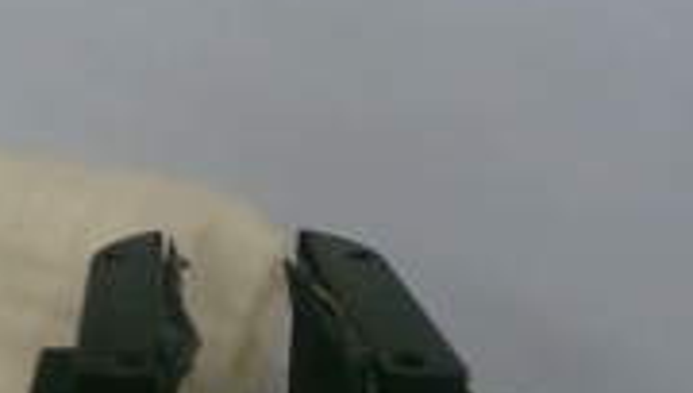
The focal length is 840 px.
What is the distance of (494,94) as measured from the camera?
158 millimetres

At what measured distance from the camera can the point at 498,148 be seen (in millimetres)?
152

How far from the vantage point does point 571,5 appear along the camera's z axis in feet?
0.560

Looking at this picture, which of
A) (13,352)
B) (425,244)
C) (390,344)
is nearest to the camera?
(390,344)

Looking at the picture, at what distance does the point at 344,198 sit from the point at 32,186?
5.3cm

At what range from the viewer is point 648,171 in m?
0.153

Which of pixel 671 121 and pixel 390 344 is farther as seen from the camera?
pixel 671 121

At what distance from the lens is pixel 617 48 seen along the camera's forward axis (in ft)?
0.546

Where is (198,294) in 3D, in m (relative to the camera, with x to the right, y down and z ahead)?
(-0.020, 0.014, 0.114)

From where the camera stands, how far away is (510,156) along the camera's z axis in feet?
0.498

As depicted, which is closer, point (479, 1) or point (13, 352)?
point (13, 352)

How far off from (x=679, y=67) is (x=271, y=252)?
8.7 cm

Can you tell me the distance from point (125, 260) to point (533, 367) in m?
0.068

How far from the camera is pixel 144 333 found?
7.8 centimetres

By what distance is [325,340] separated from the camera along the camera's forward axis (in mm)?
87

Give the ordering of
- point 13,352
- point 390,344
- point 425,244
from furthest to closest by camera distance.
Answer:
point 425,244, point 13,352, point 390,344

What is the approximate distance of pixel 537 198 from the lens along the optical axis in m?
0.148

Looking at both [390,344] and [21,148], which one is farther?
[21,148]

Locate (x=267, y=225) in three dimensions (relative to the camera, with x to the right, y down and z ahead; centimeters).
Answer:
(-1.3, 0.5, 13.3)

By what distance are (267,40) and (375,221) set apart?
1.68 inches

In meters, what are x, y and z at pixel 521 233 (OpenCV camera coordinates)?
(0.027, 0.006, 0.144)

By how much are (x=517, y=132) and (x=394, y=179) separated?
0.023 metres

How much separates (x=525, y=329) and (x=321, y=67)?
59mm
